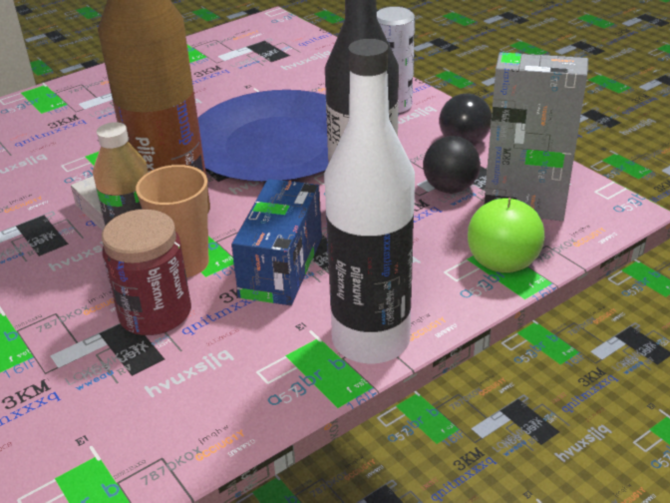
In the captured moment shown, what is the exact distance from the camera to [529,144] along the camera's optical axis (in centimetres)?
93.8

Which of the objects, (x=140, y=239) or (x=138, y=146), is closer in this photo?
(x=140, y=239)

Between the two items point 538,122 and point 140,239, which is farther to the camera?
point 538,122

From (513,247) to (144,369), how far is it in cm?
38.1

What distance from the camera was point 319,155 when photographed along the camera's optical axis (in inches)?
43.62

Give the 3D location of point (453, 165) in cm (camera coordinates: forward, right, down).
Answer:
(99.3, 13.3, -9.8)

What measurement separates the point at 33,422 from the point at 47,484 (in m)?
0.07

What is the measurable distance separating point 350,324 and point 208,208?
0.30 m

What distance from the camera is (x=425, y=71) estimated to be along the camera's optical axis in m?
2.77

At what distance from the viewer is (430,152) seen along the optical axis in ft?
3.32

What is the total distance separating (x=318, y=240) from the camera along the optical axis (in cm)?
96.3

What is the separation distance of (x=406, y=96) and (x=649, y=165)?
133.7 cm

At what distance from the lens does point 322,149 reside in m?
1.12

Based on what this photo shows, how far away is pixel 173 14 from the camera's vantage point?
87.5 cm

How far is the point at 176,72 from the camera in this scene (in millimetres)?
893

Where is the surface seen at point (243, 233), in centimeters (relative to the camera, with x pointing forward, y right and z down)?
(86.9, -9.1, -1.8)

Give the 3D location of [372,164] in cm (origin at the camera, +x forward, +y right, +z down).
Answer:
(69.9, 3.0, -7.0)

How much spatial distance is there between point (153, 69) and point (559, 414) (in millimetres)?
1094

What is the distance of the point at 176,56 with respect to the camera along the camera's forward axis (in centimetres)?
88.5

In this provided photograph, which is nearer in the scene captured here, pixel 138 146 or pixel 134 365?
pixel 134 365

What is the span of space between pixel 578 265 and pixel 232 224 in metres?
0.38
